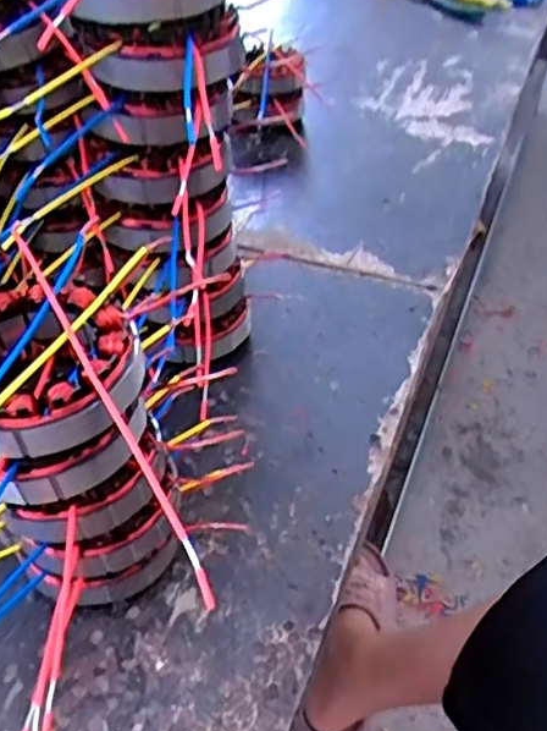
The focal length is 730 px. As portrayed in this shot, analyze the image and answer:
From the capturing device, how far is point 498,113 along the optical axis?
2.861 feet

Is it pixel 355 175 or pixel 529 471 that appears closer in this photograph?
pixel 355 175

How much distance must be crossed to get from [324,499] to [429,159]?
0.48m

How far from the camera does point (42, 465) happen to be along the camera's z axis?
0.30 m

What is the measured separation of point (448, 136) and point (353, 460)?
50.0 centimetres

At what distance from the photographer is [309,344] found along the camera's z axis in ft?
1.84

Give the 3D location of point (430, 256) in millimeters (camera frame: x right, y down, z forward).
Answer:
(139, -95, 654)

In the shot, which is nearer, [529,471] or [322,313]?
[322,313]

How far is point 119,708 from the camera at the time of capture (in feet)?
1.14

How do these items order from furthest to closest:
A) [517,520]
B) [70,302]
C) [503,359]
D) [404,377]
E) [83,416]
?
[503,359], [517,520], [404,377], [70,302], [83,416]

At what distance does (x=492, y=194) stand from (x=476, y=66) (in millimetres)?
600

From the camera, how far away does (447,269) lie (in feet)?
2.09

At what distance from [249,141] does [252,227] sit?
17.5cm

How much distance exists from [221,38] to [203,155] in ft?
0.22

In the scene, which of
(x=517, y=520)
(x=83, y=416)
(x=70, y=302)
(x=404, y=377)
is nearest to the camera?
(x=83, y=416)

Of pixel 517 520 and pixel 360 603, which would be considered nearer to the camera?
pixel 360 603

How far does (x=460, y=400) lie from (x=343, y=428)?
806 mm

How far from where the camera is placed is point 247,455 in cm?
47.4

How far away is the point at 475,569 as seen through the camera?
1.03 m

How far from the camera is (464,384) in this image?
50.31 inches

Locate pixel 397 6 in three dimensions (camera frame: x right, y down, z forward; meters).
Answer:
(0.186, -0.531, 1.148)

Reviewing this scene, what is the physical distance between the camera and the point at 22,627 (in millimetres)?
385

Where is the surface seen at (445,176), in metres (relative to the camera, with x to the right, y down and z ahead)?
(0.177, -0.192, 0.769)
